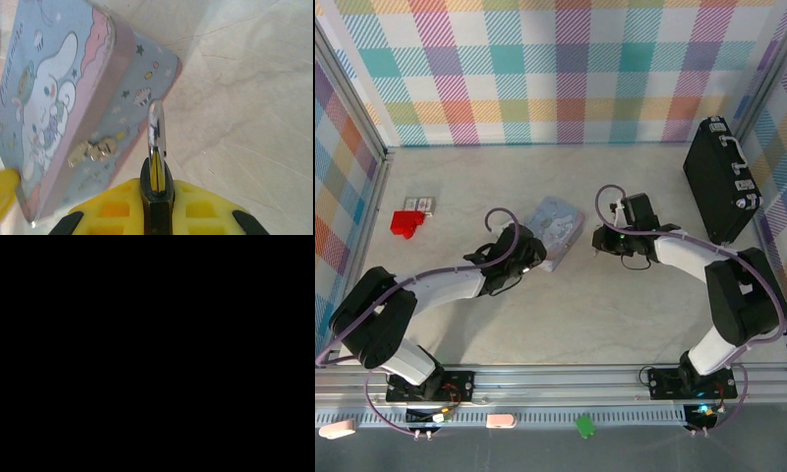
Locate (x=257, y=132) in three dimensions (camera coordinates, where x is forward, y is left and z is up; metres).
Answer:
(0.122, -0.067, -0.009)

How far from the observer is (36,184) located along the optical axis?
0.15 m

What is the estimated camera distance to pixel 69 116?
0.383ft

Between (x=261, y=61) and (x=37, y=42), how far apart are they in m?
0.15

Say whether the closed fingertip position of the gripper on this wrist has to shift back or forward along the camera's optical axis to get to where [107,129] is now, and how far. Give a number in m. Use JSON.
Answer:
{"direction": "forward", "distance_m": 0.041}

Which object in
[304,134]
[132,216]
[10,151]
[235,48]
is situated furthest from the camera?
[10,151]

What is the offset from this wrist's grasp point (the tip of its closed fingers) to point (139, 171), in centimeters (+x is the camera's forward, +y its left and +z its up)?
(8.9, 1.5, -1.5)

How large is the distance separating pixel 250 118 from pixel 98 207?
0.10 meters

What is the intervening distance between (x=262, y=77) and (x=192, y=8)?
0.08 m

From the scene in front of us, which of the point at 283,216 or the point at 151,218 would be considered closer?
the point at 151,218

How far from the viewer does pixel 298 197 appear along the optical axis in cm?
11.1

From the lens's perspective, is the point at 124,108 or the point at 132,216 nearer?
the point at 132,216

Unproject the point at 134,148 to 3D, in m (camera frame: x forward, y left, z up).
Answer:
(0.184, 0.019, -0.030)

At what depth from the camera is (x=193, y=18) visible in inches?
5.81

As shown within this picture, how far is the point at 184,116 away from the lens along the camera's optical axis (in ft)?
0.50

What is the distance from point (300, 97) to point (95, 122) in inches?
4.80

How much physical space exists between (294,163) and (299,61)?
59 mm

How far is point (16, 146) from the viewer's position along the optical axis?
17.2 cm

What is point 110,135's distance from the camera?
14.1 cm

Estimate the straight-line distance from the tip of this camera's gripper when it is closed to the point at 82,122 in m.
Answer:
0.06

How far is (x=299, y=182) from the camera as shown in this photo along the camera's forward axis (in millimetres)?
110

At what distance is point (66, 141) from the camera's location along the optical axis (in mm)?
121

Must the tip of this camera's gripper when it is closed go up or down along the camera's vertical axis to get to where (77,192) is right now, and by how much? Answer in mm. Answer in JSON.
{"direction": "down", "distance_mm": 30}

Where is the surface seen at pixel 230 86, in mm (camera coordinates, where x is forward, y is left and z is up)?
(132, -53, 22)

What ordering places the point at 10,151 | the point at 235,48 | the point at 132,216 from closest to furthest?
the point at 132,216
the point at 235,48
the point at 10,151

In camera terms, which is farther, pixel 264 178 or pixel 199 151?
pixel 199 151

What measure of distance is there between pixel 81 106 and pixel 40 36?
6.9 cm
